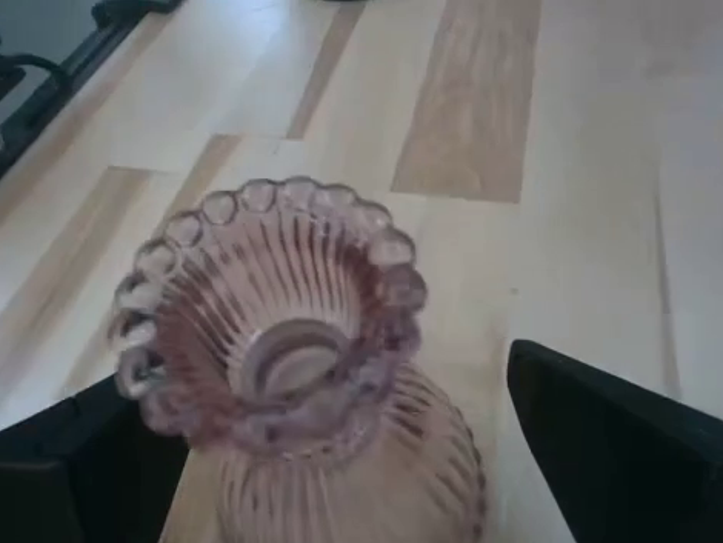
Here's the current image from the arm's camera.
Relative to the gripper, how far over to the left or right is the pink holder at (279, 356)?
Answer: Left: 1.6 centimetres.
